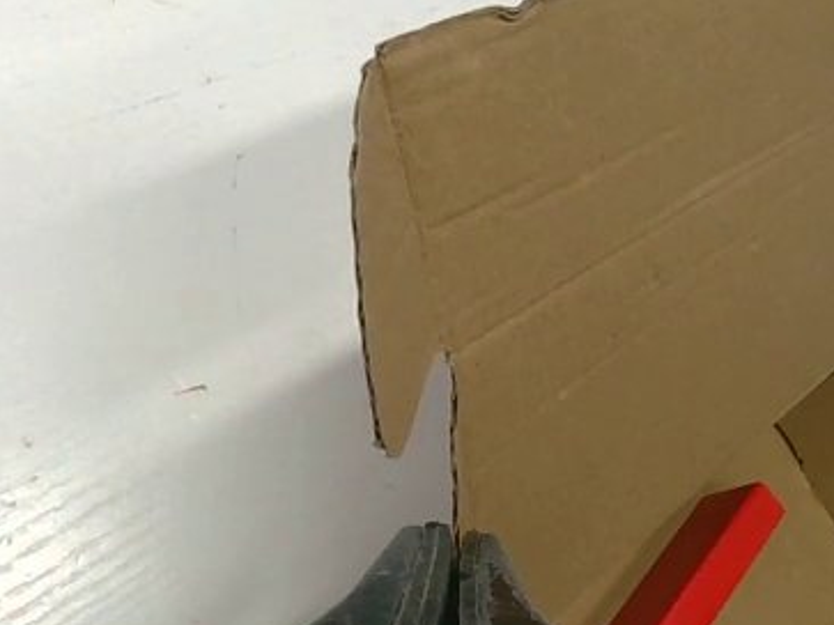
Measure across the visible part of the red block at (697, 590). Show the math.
Actual size ≈ 2.4 cm
Edges: (658, 561), (722, 609)
Size in pixels = √((722 - 658)² + (609 - 561)²) = 80 px
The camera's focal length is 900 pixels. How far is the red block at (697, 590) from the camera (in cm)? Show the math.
Distance from the camera = focal length × actual size / size in pixels = 900 × 2.4 / 80 = 27.0 cm
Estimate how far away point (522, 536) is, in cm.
19.0
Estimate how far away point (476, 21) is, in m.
0.14
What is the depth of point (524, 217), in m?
0.15
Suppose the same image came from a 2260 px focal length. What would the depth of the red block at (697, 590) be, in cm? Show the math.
Distance from the camera = focal length × actual size / size in pixels = 2260 × 2.4 / 80 = 67.8 cm
